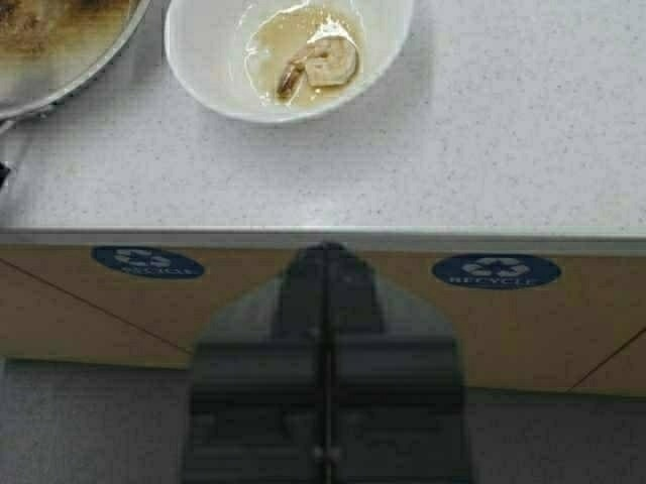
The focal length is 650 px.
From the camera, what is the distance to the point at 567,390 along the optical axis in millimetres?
1046

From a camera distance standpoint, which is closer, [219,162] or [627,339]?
[219,162]

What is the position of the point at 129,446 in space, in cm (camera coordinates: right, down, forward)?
(-41.6, 41.6, 121.6)

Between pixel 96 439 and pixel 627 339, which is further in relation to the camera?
pixel 96 439

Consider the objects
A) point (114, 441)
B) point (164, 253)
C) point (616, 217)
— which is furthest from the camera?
point (114, 441)

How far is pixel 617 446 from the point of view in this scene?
3.562 ft

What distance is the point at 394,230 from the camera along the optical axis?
37.8cm

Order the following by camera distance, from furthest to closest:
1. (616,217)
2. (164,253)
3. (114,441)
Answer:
(114,441)
(164,253)
(616,217)

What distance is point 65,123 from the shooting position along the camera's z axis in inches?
17.05

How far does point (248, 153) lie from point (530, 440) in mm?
906

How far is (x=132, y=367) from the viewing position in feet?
4.167

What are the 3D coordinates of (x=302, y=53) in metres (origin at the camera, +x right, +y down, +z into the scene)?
(-0.031, -0.110, 0.412)

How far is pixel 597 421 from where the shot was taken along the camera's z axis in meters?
1.105

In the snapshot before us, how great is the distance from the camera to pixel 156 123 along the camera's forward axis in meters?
0.421

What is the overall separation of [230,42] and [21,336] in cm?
76.5

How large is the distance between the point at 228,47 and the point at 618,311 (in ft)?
1.281

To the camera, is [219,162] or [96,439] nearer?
[219,162]

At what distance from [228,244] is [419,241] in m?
0.122

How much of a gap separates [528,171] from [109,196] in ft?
0.850

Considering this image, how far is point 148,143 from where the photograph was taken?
16.44 inches

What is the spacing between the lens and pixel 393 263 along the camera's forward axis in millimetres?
443

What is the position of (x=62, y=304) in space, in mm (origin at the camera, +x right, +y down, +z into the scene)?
(-328, 89, 735)

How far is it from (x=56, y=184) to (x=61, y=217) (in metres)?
0.024
